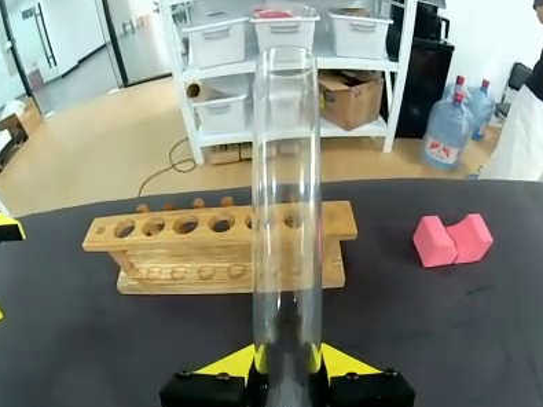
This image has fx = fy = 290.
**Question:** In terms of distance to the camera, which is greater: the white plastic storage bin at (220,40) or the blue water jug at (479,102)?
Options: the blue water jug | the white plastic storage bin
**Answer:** the blue water jug

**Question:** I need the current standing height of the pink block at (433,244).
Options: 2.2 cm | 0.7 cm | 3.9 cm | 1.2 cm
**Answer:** 3.9 cm

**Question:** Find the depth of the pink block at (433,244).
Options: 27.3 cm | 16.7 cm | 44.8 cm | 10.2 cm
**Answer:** 27.3 cm

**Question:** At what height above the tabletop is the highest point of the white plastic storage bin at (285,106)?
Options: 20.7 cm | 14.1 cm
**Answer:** 20.7 cm

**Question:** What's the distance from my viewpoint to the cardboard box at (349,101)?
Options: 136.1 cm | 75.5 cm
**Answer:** 136.1 cm

